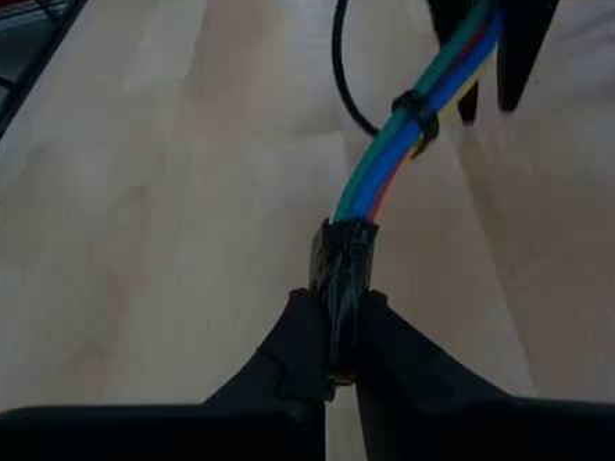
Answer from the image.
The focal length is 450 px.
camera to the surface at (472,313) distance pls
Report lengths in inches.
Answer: Maybe 5.8 inches.
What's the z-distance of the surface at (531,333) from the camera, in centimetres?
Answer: Roughly 13.8 centimetres.
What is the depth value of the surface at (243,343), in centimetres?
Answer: The depth is 15.4 centimetres.
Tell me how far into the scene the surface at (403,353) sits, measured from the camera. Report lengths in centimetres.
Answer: Around 7.5 centimetres.
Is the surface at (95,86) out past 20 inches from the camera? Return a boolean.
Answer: false
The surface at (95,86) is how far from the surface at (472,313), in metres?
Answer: 0.258 metres or so.
